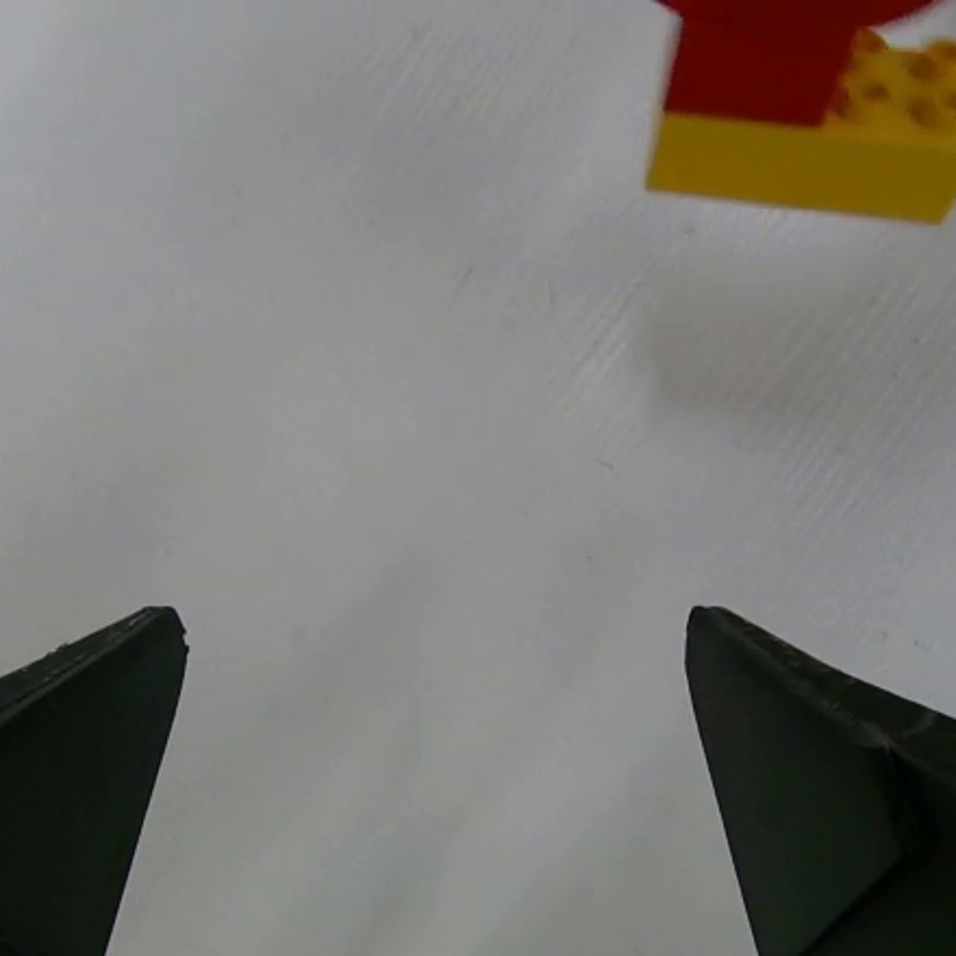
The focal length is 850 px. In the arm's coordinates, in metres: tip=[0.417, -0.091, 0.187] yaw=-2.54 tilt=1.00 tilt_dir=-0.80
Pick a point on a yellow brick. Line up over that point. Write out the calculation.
Yellow brick: pixel (896, 151)
Spot straight below the gripper: (563, 616)
Offset right in the picture ≈ 0.087 m
Offset up in the picture ≈ 0.091 m
Picture right, in the arm's axes = (cos(yaw), sin(yaw)) = (cos(-2.54), sin(-2.54)) = (-0.824, -0.566)
Picture up, in the arm's axes = (-sin(yaw), cos(yaw)) = (0.566, -0.824)
Move = offset right · picture right + offset up · picture up = 0.087 · (-0.824, -0.566) + 0.091 · (0.566, -0.824) = (-0.020, -0.124) m
New position = tip + move = (0.417, -0.091) + (-0.020, -0.124) = (0.397, -0.215) m
Length of the move = √((-0.020)² + (-0.124)²) = 0.126 m
Lined up before moving (within 0.02 m)? 0.126 ≥ 0.02, so no
